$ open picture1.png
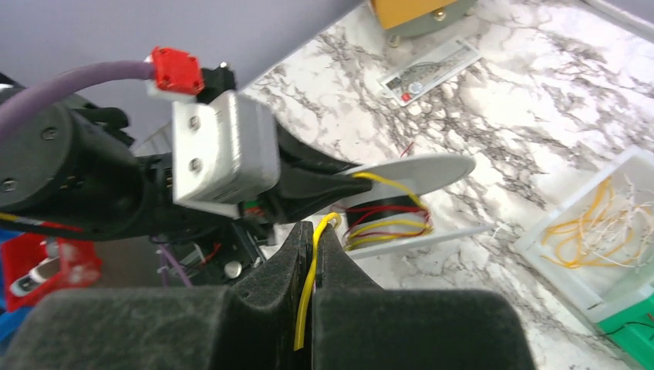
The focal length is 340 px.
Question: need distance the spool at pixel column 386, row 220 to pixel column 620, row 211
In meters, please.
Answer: Roughly 0.364 m.

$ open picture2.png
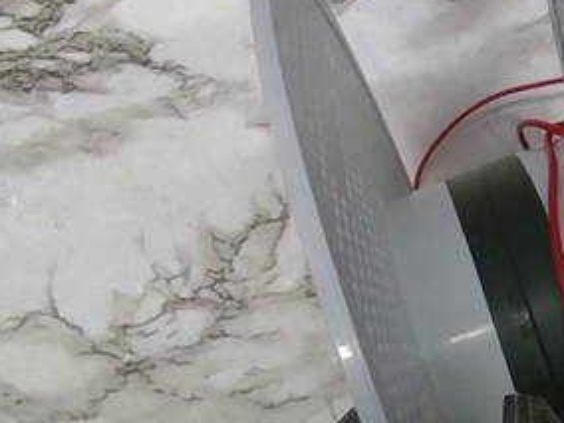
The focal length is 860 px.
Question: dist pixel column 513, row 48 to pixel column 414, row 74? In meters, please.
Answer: Roughly 0.037 m.

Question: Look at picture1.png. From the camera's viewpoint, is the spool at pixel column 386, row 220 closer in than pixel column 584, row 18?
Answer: Yes.

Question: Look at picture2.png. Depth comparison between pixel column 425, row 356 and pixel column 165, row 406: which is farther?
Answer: Pixel column 165, row 406.

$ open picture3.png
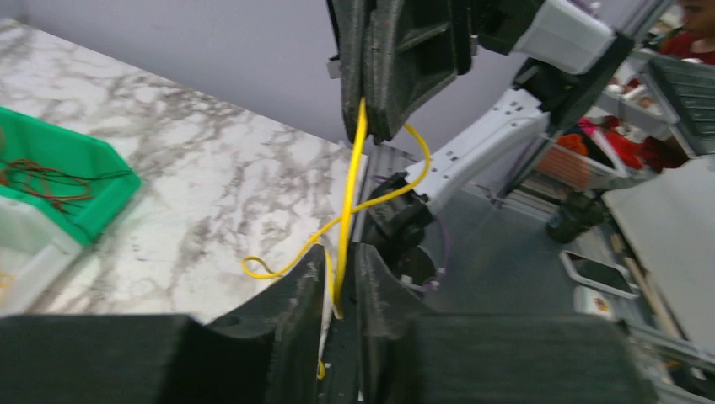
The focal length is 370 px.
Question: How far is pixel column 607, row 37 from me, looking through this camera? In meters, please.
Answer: Roughly 0.386 m.

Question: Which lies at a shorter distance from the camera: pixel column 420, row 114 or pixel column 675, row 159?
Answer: Pixel column 420, row 114.

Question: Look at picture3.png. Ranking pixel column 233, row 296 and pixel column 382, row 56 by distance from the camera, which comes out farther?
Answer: Pixel column 233, row 296.

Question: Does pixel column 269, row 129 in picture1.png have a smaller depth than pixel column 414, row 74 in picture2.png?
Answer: Yes.

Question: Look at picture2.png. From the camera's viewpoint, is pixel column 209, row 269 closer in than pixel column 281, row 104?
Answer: No.

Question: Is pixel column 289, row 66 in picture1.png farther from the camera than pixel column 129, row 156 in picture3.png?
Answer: Yes.

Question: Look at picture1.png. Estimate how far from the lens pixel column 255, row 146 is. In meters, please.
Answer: Roughly 0.141 m.

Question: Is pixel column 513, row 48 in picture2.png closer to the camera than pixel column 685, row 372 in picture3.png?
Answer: Yes.

